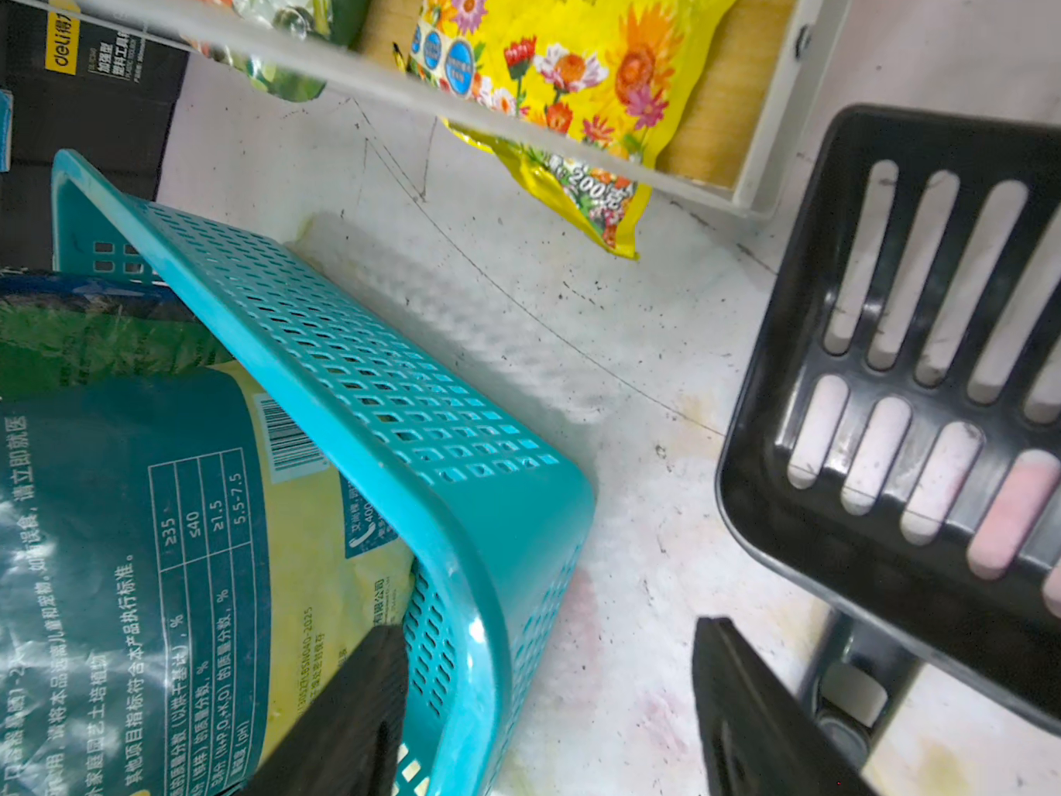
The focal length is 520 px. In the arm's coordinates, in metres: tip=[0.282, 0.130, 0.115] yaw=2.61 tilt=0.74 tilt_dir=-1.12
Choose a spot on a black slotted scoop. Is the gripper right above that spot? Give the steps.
Black slotted scoop: at (1015, 413)
Where the gripper would land: (731, 492)
Gap right in the picture ≈ 0.070 m
Gap up in the picture ≈ 0.034 m
Picture right, in the arm's axes = (cos(yaw), sin(yaw)) = (cos(2.61), sin(2.61)) = (-0.862, 0.507)
Picture up, in the arm's axes = (-sin(yaw), cos(yaw)) = (-0.507, -0.862)
Move = gap right * picture right + gap up * picture up = 0.070 * (-0.862, 0.507) + 0.034 * (-0.507, -0.862) = (-0.078, 0.006) m
Target = tip + move = (0.282, 0.130) + (-0.078, 0.006) = (0.204, 0.136) m
Length of the move = sqrt((-0.078)^2 + 0.006^2) = 0.078 m
Lined up (within 0.02 m)? 0.078 >= 0.02, so no
